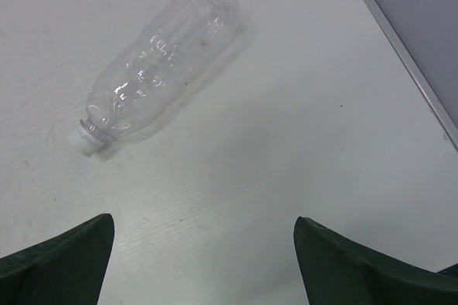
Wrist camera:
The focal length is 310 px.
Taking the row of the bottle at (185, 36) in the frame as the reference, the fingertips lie below it.
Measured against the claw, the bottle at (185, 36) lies left.
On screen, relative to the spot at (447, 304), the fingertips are higher.
